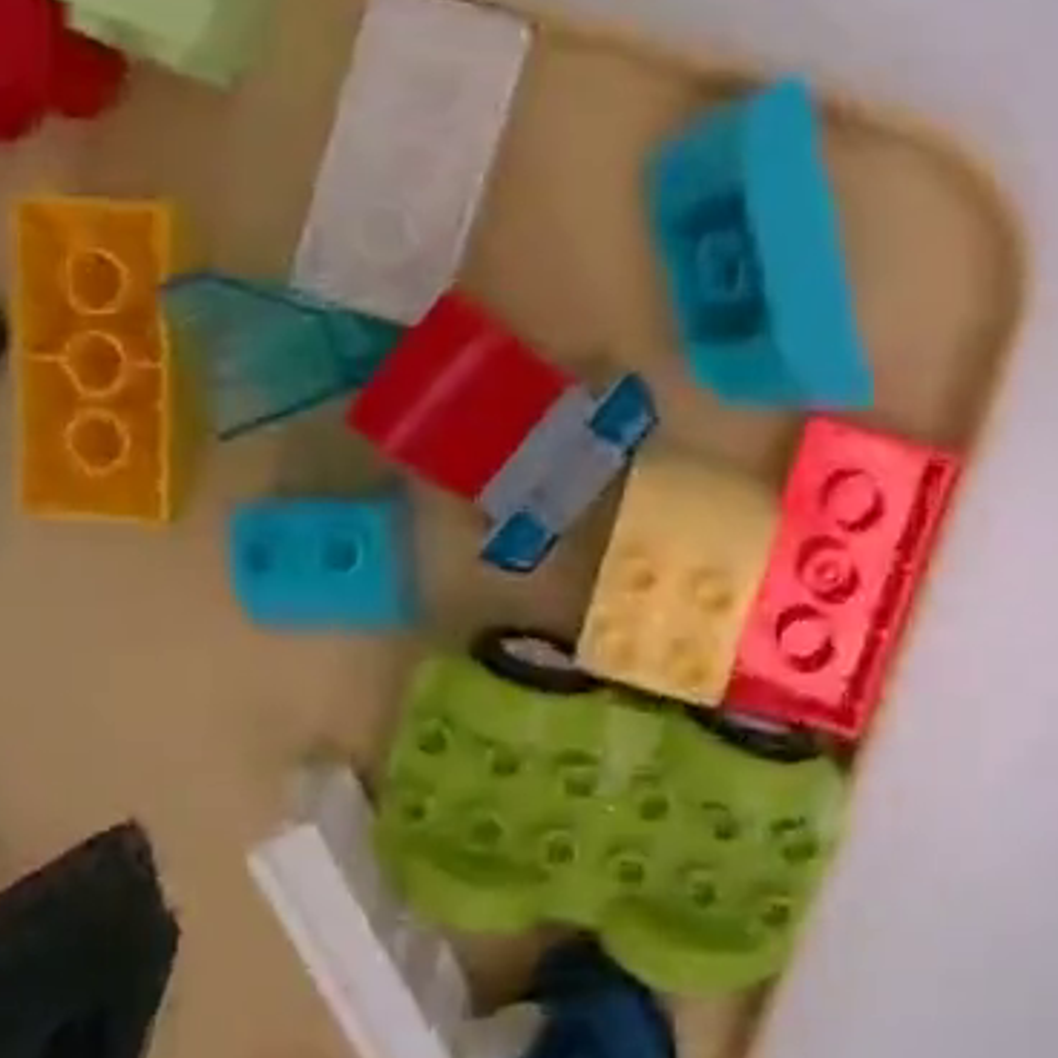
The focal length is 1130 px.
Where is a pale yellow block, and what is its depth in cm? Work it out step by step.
Location: (679, 582)
Edges: (644, 686), (712, 469)
Apparent size = √((712 − 644)² + (686 − 469)²) = 227 px
Actual size ≈ 4.9 cm
Distance = focal length × actual size / apparent size = 1130 × 4.9 / 227 = 24.4 cm
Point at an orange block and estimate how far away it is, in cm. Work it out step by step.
Location: (93, 363)
Edges: (92, 518), (95, 196)
Apparent size = √((95 − 92)² + (518 − 196)²) = 322 px
Actual size ≈ 6.6 cm
Distance = focal length × actual size / apparent size = 1130 × 6.6 / 322 = 23.2 cm
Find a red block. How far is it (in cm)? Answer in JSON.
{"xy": [843, 576], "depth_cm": 24.3}
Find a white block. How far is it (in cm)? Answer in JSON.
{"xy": [409, 150], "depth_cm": 22.9}
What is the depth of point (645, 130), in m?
0.240
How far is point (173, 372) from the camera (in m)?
0.230
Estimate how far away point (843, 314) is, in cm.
22.0
